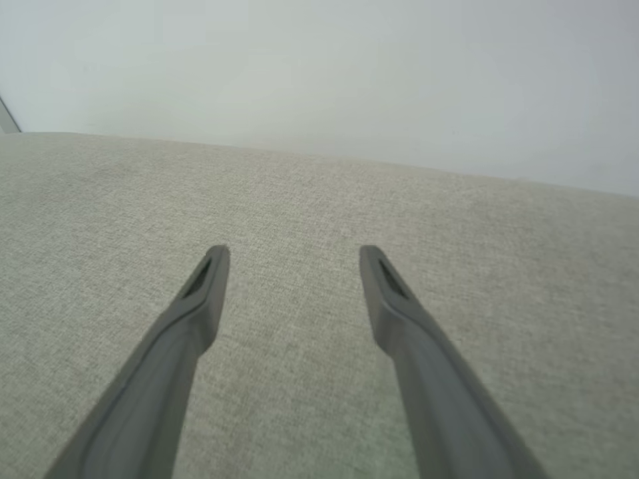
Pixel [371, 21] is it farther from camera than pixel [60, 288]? yes
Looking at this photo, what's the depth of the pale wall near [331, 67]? 414 millimeters
